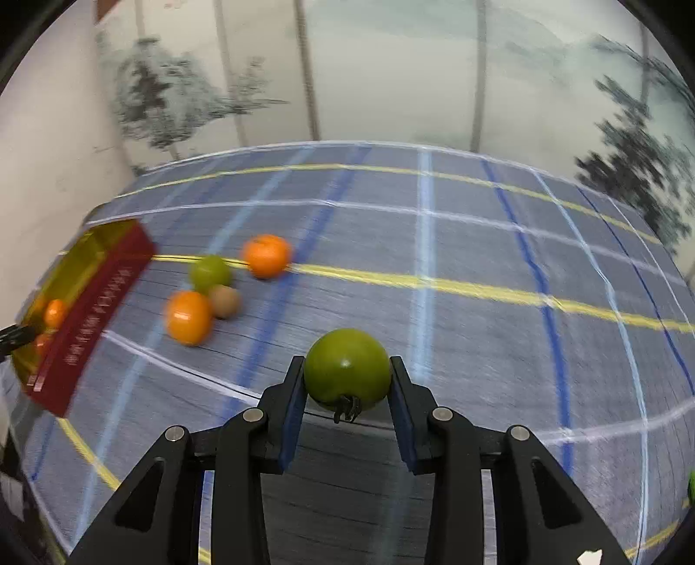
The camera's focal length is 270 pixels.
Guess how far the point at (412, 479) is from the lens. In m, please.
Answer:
around 0.110 metres
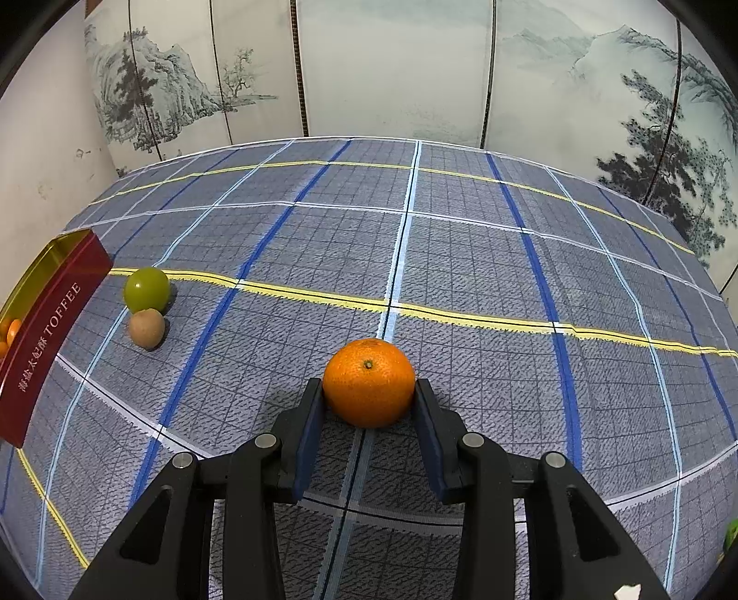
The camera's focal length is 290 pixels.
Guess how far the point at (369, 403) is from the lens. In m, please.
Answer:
around 0.102 metres
